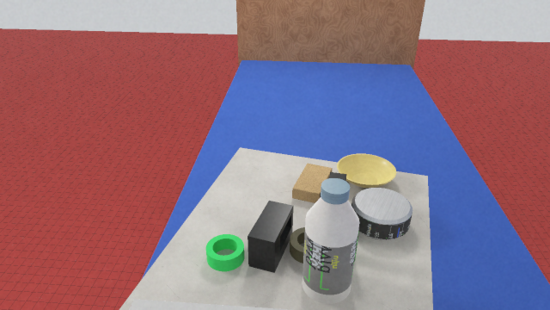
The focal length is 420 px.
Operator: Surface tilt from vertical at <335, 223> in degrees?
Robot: 30
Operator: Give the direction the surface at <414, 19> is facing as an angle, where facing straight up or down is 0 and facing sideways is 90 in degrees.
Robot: 90
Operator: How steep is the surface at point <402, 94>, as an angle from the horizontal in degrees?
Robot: 0
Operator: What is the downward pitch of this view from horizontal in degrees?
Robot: 30
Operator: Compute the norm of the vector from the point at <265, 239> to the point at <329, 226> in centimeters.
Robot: 10.2
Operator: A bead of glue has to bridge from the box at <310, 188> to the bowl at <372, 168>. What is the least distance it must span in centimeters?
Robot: 0.9
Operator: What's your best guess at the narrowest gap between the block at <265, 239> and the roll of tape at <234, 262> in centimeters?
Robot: 1.0
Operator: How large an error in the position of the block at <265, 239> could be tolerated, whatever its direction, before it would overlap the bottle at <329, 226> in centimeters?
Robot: 3.6
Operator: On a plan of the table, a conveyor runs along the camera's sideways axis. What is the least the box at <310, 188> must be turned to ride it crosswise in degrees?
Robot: 20
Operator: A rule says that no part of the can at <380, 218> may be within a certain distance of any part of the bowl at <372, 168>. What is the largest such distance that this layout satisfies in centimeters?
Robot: 1.8
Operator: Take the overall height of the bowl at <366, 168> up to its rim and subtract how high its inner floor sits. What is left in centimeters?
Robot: 2.3
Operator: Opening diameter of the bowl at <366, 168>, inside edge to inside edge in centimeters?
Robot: 9.3
